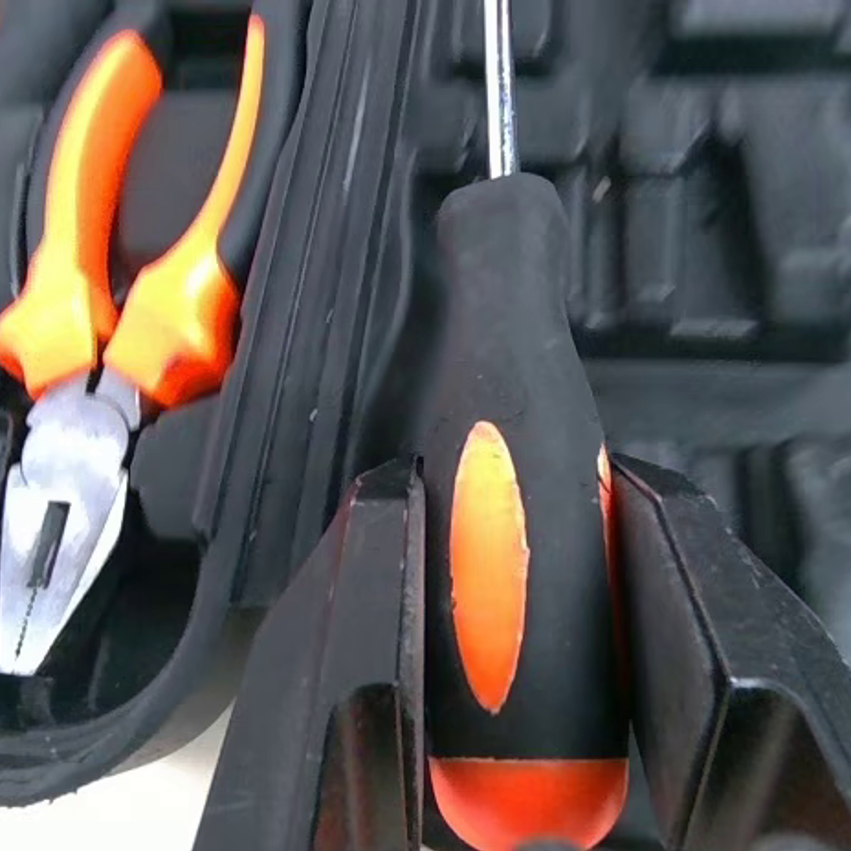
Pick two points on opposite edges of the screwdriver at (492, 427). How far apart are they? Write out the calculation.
Actual span ≈ 2.1 cm
Edge pixels: (424, 430), (598, 424)
Span in pixels = √((598 - 424)² + (430 - 424)²) = 174 px
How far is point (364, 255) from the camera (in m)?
0.127
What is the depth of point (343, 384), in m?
0.118
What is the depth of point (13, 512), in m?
0.119
